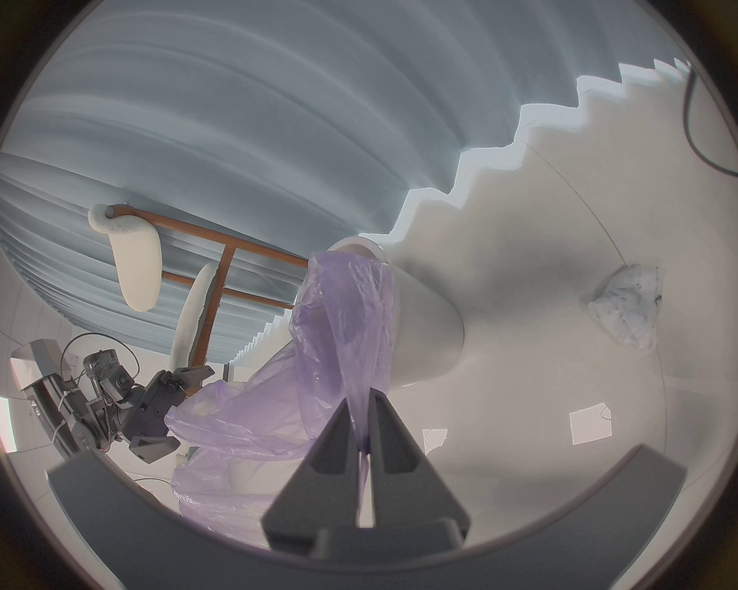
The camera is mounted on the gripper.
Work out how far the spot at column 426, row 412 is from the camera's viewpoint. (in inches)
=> About 13.7 in
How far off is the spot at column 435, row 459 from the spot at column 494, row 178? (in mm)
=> About 582 mm
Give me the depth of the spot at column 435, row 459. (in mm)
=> About 300 mm
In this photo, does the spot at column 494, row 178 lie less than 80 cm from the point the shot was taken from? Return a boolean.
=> True
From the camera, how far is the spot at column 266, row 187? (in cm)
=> About 45.2 cm
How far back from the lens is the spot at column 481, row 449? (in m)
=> About 0.249 m
